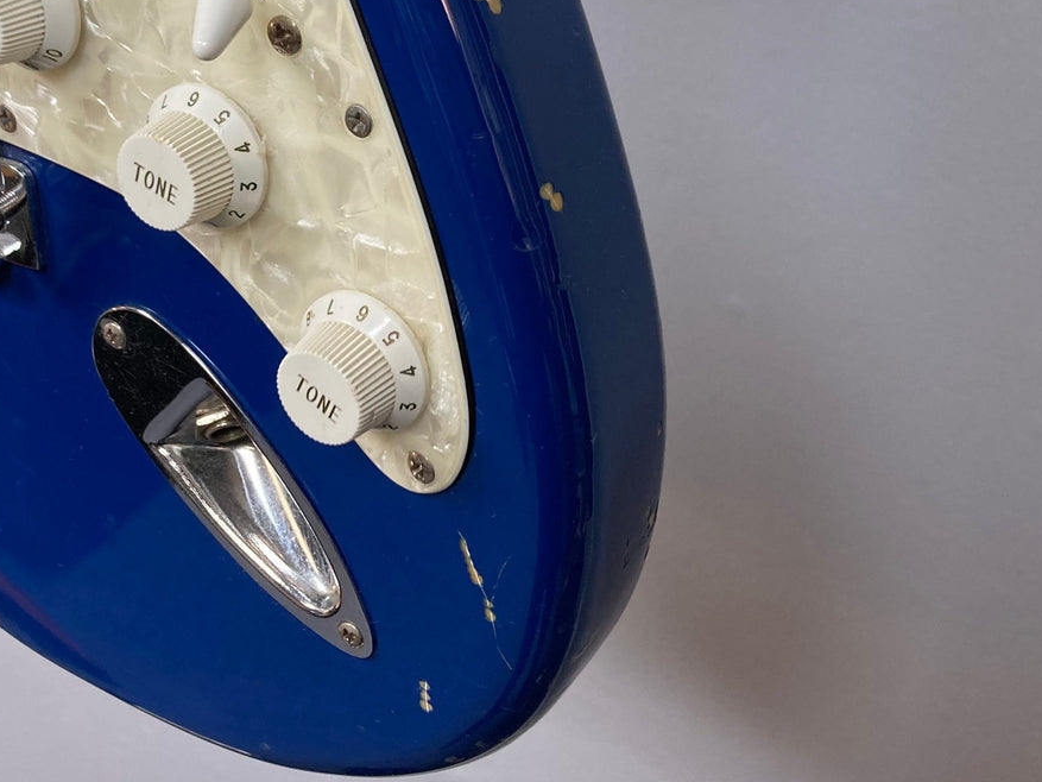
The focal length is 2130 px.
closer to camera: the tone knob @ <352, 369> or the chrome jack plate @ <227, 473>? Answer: the tone knob
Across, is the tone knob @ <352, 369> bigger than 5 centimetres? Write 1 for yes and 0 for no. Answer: 0
